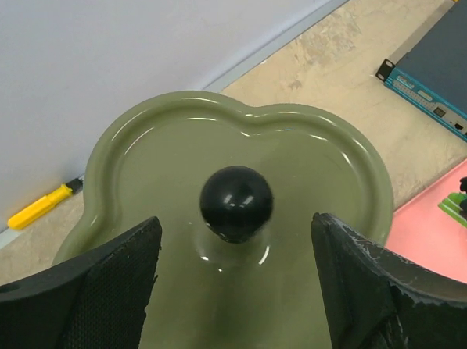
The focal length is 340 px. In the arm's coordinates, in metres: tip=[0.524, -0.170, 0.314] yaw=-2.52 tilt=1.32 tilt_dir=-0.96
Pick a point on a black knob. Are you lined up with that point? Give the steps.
Black knob: at (236, 194)
Where the gripper would land if lowered vertically: (241, 221)
Error right in the picture: about -0.002 m
Error up in the picture: about 0.004 m
Picture right, in the arm's axes = (cos(yaw), sin(yaw)) = (cos(-2.52), sin(-2.52)) = (-0.813, -0.582)
Picture up, in the arm's axes = (-sin(yaw), cos(yaw)) = (0.582, -0.813)
Move = error right * picture right + error up * picture up = -0.002 * (-0.813, -0.582) + 0.004 * (0.582, -0.813) = (0.004, -0.002) m
New position = tip + move = (0.524, -0.170) + (0.004, -0.002) = (0.528, -0.172) m
Length of the move = sqrt(0.004^2 + (-0.002)^2) = 0.004 m
Lined up (within 0.02 m)? 0.004 < 0.02, so yes
